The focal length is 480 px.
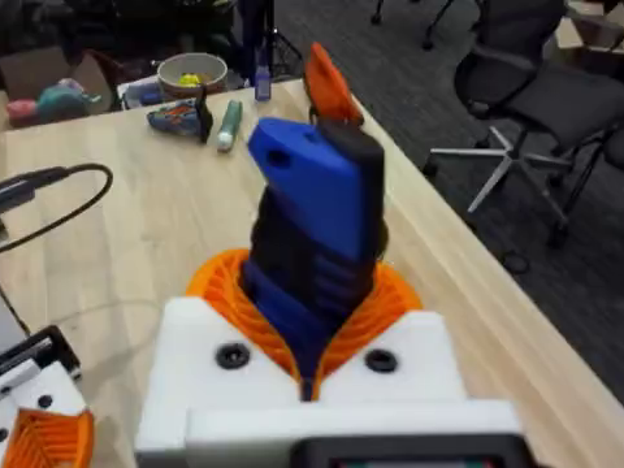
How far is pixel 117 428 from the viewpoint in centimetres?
53.4

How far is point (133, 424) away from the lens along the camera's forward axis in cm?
54.0

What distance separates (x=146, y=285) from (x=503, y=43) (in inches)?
65.62

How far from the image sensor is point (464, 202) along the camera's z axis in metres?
2.128

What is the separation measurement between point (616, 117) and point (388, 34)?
5.719ft

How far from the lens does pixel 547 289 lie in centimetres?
185.5

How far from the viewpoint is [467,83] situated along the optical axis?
1812mm

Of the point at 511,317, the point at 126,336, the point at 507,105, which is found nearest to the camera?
the point at 126,336

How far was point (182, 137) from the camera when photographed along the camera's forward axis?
0.892 metres

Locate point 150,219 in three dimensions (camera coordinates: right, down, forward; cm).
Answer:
(-25.7, -2.4, 74.8)

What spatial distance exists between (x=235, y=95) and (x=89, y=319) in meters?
0.574

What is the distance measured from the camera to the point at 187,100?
91.8cm

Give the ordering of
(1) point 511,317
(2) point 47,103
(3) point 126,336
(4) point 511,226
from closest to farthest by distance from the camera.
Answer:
(3) point 126,336 < (1) point 511,317 < (2) point 47,103 < (4) point 511,226

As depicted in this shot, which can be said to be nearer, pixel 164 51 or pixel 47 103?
pixel 47 103

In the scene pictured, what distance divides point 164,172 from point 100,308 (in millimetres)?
284

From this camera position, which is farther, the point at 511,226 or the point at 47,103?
the point at 511,226

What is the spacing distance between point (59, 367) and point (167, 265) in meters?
0.305

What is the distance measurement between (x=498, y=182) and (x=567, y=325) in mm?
656

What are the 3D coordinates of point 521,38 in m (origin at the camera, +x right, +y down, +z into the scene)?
(0.800, -0.749, 1.833)

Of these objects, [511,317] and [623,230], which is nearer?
[511,317]

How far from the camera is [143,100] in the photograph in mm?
1145

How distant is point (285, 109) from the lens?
3.225 ft

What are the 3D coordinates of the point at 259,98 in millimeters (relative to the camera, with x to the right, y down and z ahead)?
(-111, -287, 995)
